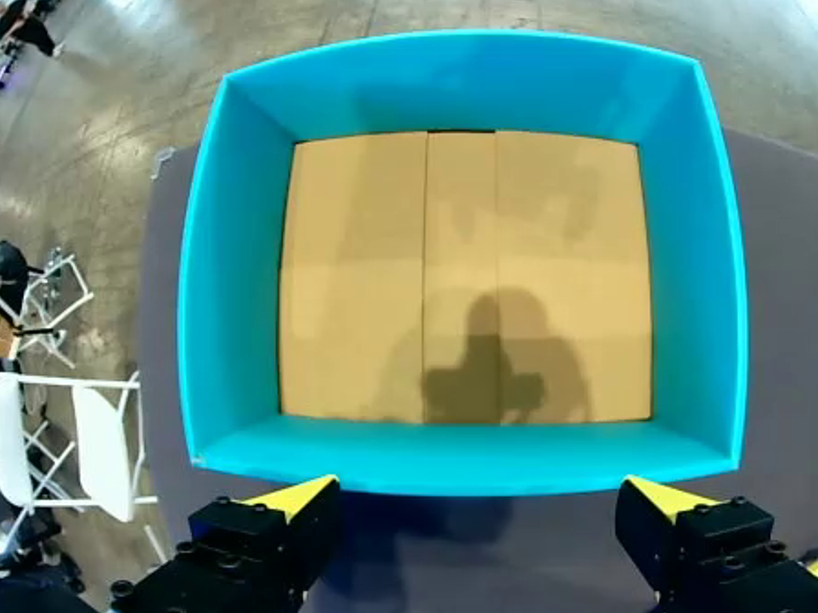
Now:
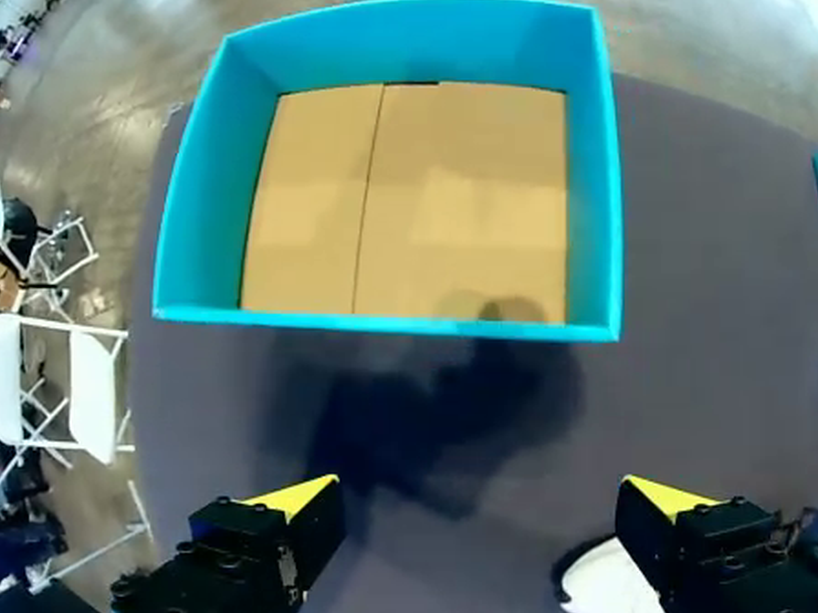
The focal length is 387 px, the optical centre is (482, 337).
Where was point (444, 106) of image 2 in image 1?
[503, 160]
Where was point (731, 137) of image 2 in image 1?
[788, 184]
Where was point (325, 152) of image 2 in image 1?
[362, 218]
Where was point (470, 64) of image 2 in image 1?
[533, 110]
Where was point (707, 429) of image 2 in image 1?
[767, 486]
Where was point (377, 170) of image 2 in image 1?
[430, 243]
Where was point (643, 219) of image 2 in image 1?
hidden
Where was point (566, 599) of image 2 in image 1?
out of view
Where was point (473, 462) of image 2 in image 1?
[557, 551]
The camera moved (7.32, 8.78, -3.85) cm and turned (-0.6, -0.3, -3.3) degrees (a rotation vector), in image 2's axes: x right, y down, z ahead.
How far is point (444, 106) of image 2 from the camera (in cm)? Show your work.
Match in image 1: (503, 160)
Lens distortion: too large to triangulate
Depth ≈ 37.3 cm
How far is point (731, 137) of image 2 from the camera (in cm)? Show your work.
Match in image 1: (788, 184)
Lens distortion: too large to triangulate
Depth ≈ 37.9 cm
